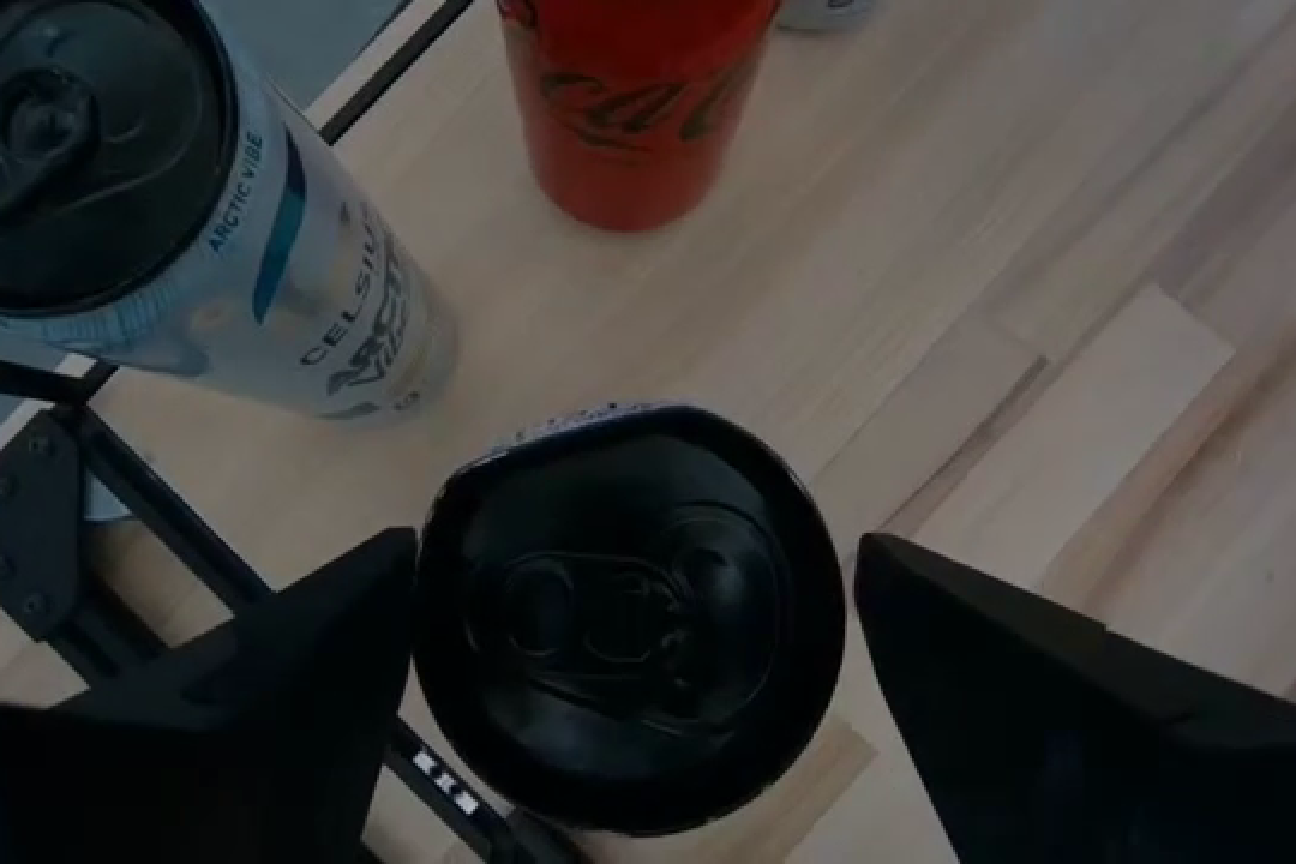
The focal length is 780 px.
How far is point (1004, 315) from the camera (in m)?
0.298
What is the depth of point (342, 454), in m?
0.256
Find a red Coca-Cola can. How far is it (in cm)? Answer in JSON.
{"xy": [634, 68], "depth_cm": 15.4}
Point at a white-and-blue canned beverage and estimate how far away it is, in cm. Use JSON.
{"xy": [133, 207], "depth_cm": 10.5}
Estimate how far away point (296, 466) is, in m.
0.257
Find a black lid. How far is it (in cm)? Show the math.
Pixel: (634, 589)
Opposite edges: (427, 695), (835, 559)
Span in pixels = √((835 − 427)² + (695 − 559)²) = 430 px
True span ≈ 5.3 cm
Depth = focal length × true span ÷ span in pixels = 780 × 5.3 ÷ 430 = 9.6 cm
